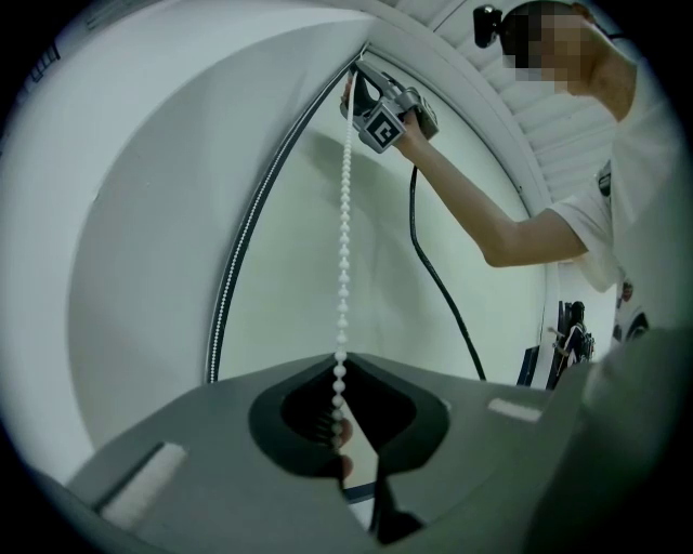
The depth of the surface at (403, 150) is 227 mm.
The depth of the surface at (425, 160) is 216 mm.
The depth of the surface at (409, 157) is 229 mm.
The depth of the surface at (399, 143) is 220 mm.
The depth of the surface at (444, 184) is 217 mm.
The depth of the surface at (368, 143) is 226 mm.
